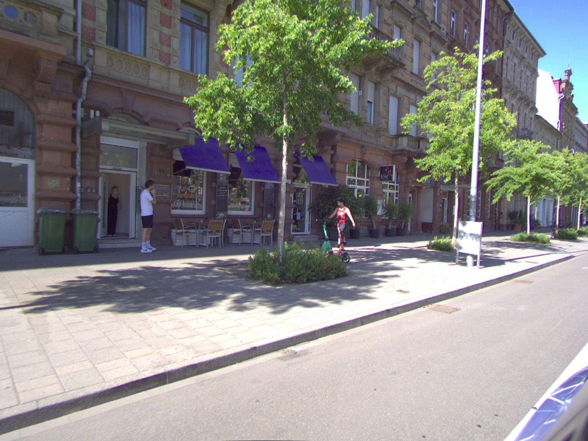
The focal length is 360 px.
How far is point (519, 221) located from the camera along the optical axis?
36.7 meters

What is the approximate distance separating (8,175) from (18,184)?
0.94 ft

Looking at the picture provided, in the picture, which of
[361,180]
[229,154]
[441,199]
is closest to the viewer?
[229,154]

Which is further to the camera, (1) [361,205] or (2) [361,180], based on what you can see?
(2) [361,180]

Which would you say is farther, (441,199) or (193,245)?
(441,199)

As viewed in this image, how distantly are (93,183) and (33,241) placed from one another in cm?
205

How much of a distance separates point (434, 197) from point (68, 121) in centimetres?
2257

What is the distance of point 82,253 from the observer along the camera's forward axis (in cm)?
847

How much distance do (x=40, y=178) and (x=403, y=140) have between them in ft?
56.6

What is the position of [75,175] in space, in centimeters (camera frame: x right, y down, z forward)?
(-575, -114, 919)

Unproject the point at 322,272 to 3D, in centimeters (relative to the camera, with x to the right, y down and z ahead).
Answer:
(58, 102, 757)

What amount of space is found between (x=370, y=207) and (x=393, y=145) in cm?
432

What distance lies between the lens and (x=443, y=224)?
2551cm

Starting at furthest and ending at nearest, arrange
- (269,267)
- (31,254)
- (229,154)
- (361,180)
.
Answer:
(361,180)
(229,154)
(31,254)
(269,267)

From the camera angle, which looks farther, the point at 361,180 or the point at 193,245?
the point at 361,180

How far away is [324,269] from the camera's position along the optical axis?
25.0ft

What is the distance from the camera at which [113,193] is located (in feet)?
38.3

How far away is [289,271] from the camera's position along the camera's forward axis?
23.8 feet

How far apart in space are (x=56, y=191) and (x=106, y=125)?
7.31 feet

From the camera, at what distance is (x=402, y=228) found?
2077 cm

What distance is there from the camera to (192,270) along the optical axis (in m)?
7.44

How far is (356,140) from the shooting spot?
1733 cm

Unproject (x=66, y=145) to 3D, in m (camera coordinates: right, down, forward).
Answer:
(-5.73, -1.82, 8.76)
